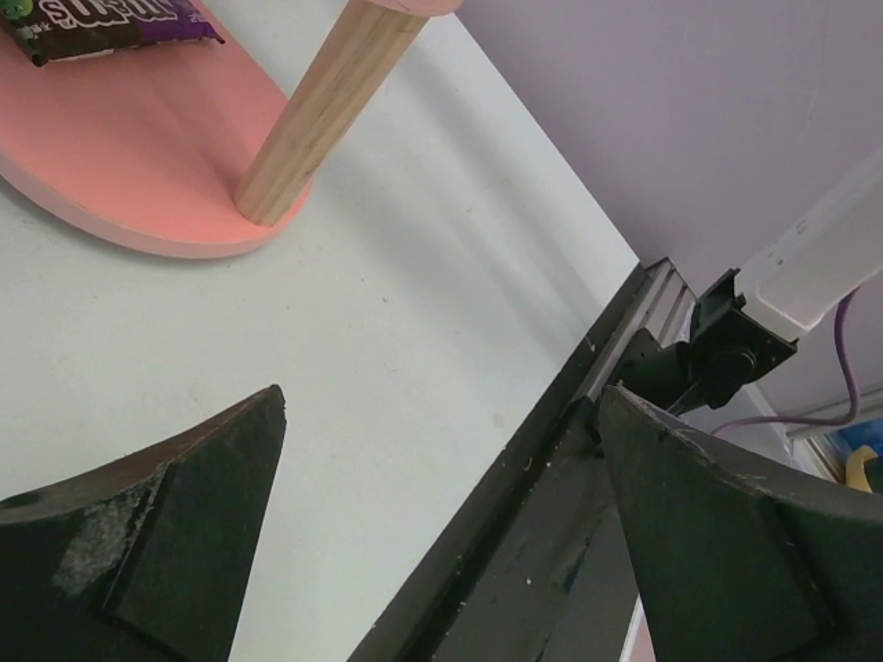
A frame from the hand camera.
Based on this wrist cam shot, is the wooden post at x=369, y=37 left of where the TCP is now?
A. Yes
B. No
A.

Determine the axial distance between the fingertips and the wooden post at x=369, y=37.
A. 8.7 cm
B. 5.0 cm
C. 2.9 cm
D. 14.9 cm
D.

